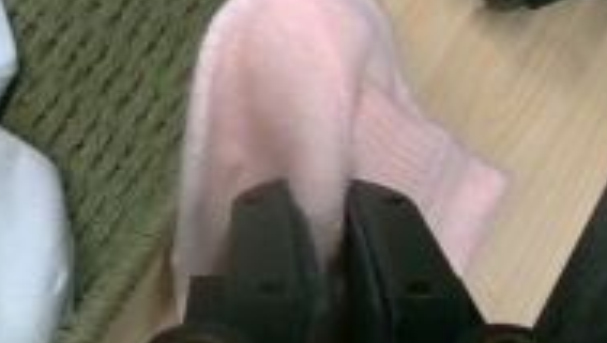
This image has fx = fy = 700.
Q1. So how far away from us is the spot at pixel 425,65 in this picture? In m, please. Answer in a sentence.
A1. The estimated depth of the spot at pixel 425,65 from the camera is 0.335 meters.

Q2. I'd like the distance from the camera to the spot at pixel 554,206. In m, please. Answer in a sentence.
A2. Looking through the camera, the spot at pixel 554,206 is about 0.346 meters away.

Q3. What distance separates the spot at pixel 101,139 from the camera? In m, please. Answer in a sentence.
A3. The spot at pixel 101,139 lies at roughly 0.272 meters from the camera.

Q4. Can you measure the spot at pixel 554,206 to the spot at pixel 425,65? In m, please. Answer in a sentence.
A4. As the crow flies, the spot at pixel 554,206 to the spot at pixel 425,65 is 0.093 meters.

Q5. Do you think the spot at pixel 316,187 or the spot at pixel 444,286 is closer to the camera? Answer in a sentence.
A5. Looking at the spot at pixel 316,187 and the spot at pixel 444,286, the camera sits closer to the spot at pixel 444,286.

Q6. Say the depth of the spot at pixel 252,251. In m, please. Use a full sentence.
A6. The distance from the camera to the spot at pixel 252,251 comes out to 0.090 meters.

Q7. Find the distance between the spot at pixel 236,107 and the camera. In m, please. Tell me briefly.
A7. The spot at pixel 236,107 sits 0.133 meters from the camera.

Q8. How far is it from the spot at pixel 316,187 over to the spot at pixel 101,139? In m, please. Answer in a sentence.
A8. The spot at pixel 316,187 and the spot at pixel 101,139 are 0.175 meters apart.

